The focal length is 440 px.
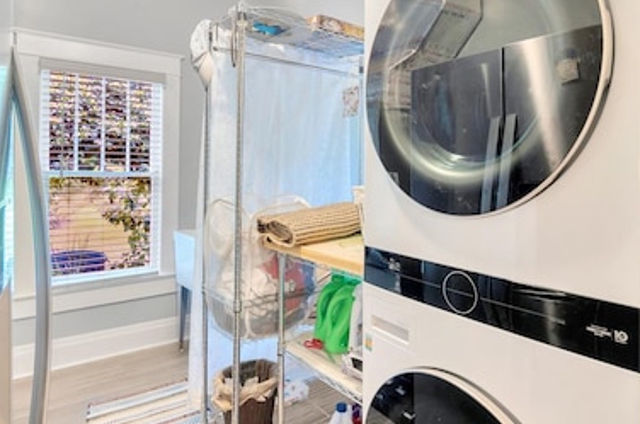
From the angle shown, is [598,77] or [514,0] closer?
[598,77]

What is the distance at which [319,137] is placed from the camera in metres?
1.98

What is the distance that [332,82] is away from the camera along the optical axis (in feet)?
6.55

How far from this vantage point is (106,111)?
9.52ft

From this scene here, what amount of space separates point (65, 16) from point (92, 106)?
53cm

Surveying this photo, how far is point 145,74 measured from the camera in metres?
2.94

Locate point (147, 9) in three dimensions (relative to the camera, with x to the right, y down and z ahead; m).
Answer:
(-1.11, -1.33, 2.91)

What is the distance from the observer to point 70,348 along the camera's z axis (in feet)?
9.46

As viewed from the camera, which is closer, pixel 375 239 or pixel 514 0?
pixel 514 0

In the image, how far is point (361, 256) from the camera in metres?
1.22

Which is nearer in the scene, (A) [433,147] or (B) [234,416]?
(A) [433,147]

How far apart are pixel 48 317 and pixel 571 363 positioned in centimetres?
83

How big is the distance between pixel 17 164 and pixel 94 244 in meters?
0.66

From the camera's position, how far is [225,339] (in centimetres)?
197

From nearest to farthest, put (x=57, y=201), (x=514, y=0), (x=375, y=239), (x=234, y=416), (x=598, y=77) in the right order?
(x=598, y=77)
(x=514, y=0)
(x=375, y=239)
(x=234, y=416)
(x=57, y=201)

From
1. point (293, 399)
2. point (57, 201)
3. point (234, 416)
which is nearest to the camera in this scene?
point (234, 416)

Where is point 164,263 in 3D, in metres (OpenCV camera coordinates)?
(-1.04, 0.34, 3.15)

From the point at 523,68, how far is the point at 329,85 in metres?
1.39

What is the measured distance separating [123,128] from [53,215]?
2.19 ft

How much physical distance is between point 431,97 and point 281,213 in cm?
94

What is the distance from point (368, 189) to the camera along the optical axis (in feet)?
3.39

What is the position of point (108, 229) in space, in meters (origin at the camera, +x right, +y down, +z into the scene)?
(-1.35, 0.10, 3.00)

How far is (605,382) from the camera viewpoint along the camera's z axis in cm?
61
